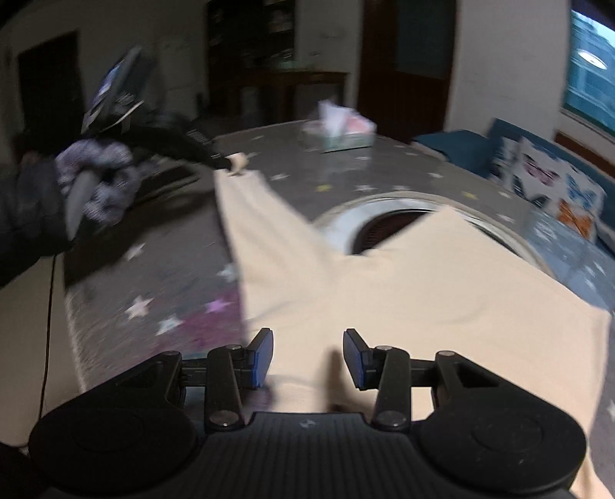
Query: How far is the grey star-patterned table cover at (169, 246) from me, looking through this camera? In mm, please. No need to be exact. Format: JSON
Result: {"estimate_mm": 287}
Query: How far is the point at (328, 269) from me, looking through this camera? In mm, please. No need to be exact. Format: JSON
Result: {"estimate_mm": 267}
Query: How far is the point at (228, 351) from me, looking through this camera? In mm, please. No need to be exact. Format: JSON
Result: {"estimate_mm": 95}
Query: How far is the cream garment at (384, 292) from me, looking through this camera? In mm, please. No need to be exact. Format: JSON
Result: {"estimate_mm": 248}
Query: How far is the point at (396, 233) from me, looking through this camera? In mm, please. No need to be exact. Format: JSON
Result: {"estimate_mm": 324}
Query: How far is the point at (308, 152) from me, looking through this camera? In mm, please. No need to be exact. Format: JSON
Result: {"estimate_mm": 518}
